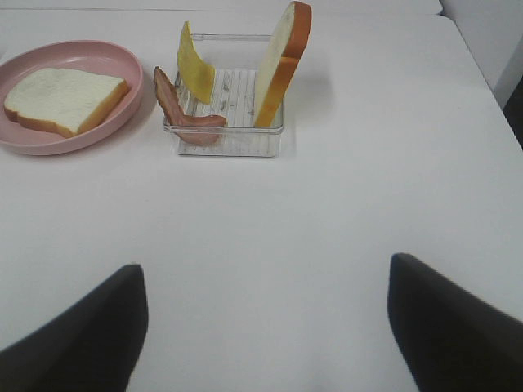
### To move the plate at pixel x=93, y=56 off the picture by the shortest route, should it be slid left or right?
left

### Would the horizontal pixel coordinate of the centre be smaller than that of the plate at pixel x=93, y=56?
no

